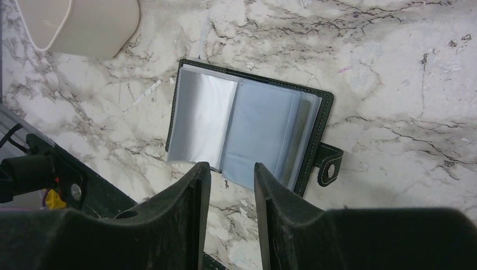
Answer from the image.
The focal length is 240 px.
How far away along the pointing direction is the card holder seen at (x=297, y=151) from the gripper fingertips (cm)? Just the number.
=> 3.9
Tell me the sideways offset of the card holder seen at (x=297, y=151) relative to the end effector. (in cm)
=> 5.3 right
